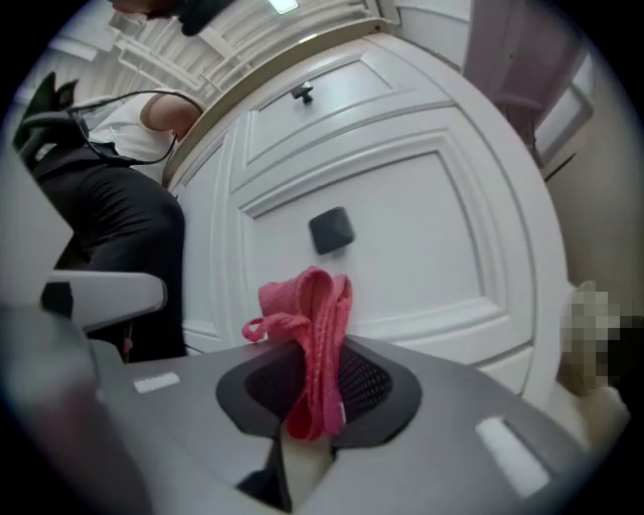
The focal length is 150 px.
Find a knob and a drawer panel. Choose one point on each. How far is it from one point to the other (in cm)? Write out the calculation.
Knob: at (331, 230), depth ≈ 10.6 cm
Drawer panel: at (403, 241), depth ≈ 10.2 cm
Offset across the image ≈ 5.2 cm
Depth offset = 10.6 - 10.2 = 0.4 cm
Straight-line distance = sqrt(offset across the image^2 + depth offset^2) = sqrt(5.2^2 + 0.4^2) = 5.2 cm
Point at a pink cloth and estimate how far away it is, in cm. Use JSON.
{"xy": [308, 342], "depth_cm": 8.7}
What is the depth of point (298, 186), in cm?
13.6
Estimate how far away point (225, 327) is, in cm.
16.0
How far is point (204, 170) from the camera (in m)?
0.25
